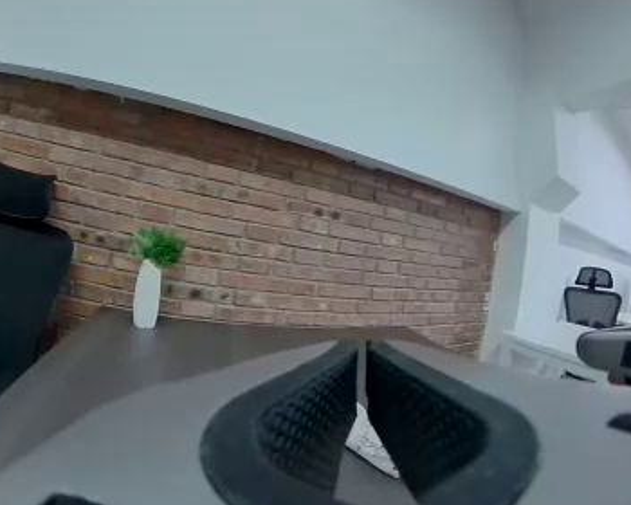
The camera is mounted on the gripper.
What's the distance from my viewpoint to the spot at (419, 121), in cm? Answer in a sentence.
The camera is 99.2 cm from the spot at (419, 121).
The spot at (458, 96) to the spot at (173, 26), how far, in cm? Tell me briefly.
Roughly 123.7 cm in a straight line.
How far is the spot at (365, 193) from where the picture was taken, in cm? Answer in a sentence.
The depth is 109.4 cm.
